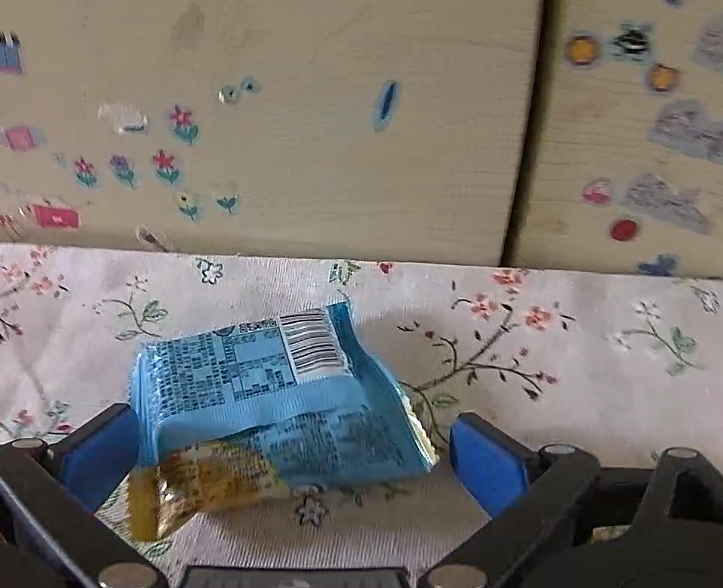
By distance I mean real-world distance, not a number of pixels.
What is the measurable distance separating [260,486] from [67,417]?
80 mm

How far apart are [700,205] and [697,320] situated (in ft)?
0.142

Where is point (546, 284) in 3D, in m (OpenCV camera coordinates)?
(0.069, -0.003, 0.200)

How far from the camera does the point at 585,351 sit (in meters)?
0.181

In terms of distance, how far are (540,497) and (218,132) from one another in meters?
0.150

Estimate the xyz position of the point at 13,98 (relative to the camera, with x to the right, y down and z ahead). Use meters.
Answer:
(-0.128, -0.074, 0.170)

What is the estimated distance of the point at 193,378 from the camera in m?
0.159

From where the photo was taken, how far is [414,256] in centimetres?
21.1

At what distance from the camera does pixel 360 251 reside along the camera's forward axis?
0.212 m

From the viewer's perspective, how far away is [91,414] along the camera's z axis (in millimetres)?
170

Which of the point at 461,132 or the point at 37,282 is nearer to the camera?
the point at 461,132

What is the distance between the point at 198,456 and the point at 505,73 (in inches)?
5.46

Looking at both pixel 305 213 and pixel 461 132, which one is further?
pixel 305 213

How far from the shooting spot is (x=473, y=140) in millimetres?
169

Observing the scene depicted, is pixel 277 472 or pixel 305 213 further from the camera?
pixel 305 213

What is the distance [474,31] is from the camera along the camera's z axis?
14.1 cm

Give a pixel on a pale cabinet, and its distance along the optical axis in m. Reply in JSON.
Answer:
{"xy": [280, 34], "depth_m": 0.148}

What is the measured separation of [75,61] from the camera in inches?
6.19
